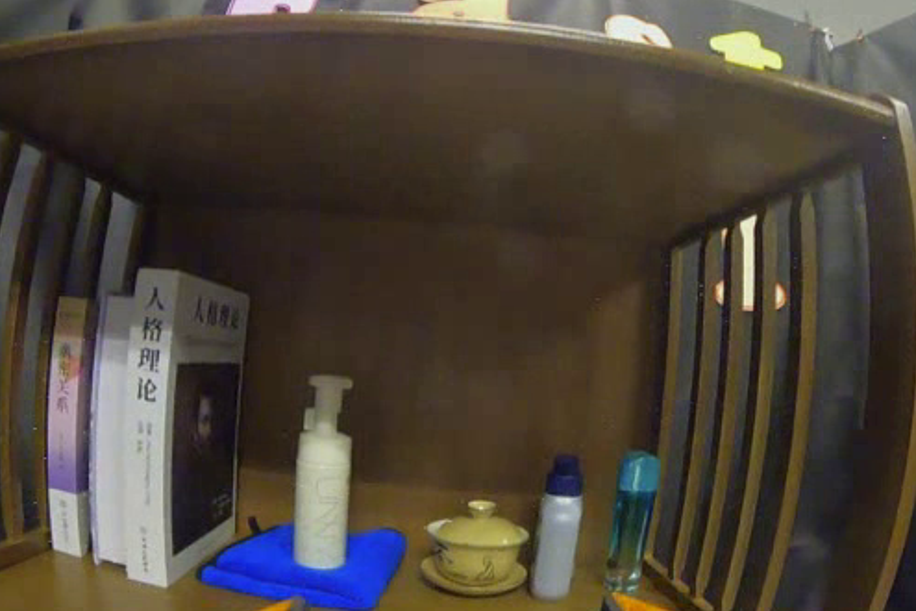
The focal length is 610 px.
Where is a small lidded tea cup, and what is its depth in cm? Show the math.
Pixel: (480, 545)
Edge pixels: (428, 540), (520, 555)
Size in the image = √((520 − 428)² + (555 − 540)²) = 93 px
True size ≈ 7.2 cm
Distance from the camera = focal length × true size ÷ size in the image = 610 × 7.2 ÷ 93 = 47.2 cm
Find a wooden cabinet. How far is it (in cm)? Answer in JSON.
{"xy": [881, 400], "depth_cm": 25.4}
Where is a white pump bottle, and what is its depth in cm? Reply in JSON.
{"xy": [324, 484], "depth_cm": 45.5}
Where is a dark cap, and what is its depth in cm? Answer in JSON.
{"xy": [565, 473], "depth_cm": 45.7}
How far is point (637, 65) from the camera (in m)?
0.235
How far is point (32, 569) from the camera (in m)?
0.352
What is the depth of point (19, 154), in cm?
32.4
